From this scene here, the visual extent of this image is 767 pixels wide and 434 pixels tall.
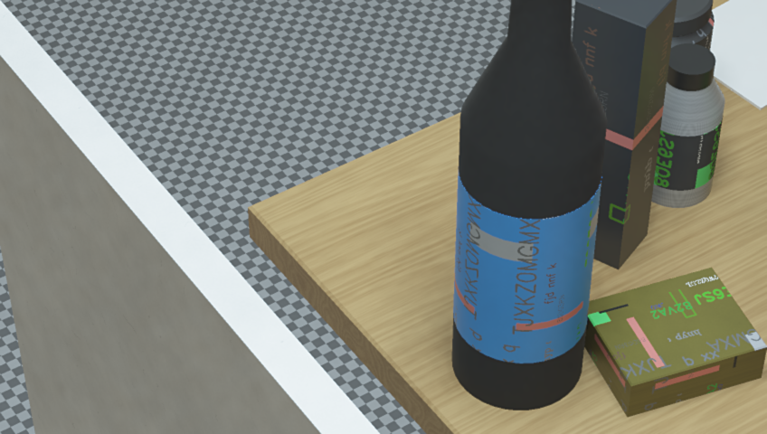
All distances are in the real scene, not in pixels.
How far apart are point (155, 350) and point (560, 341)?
0.788 ft

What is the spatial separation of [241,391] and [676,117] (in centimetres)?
41.6

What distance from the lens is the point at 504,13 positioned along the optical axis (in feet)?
9.597

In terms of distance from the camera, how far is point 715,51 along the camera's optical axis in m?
1.361

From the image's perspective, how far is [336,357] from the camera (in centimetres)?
242.8

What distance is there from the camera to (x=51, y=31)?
2894mm

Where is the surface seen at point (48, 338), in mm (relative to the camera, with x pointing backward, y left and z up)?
(-1153, 194, -71)

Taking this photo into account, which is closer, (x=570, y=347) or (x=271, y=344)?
(x=271, y=344)

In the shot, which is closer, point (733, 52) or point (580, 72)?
point (580, 72)

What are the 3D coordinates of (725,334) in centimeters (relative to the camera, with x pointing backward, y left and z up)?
(-113.4, -19.5, -6.7)

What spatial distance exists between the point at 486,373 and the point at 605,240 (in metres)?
0.136

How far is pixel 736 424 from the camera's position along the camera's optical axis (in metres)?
1.121

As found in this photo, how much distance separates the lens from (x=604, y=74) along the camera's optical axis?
1.120 m

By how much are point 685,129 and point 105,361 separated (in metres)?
0.383

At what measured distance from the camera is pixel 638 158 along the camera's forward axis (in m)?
1.158

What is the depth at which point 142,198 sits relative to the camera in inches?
36.63

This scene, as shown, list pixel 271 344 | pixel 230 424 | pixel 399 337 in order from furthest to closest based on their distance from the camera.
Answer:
pixel 399 337 → pixel 230 424 → pixel 271 344

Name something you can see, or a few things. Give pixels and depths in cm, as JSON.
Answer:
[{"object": "box", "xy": [672, 342], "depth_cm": 112.9}]
